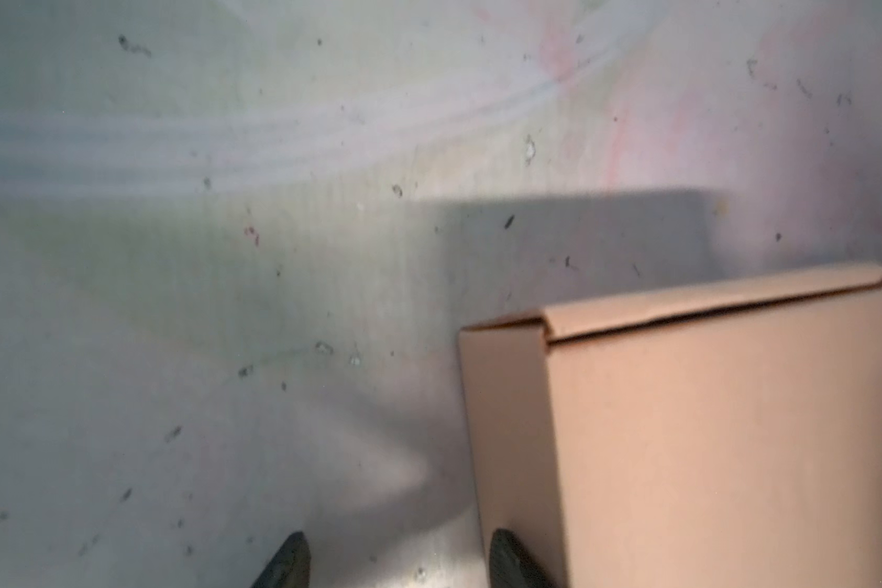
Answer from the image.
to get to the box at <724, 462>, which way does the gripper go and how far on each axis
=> The move is 0.080 meters to the right, 0.026 meters up and 0.002 meters forward.
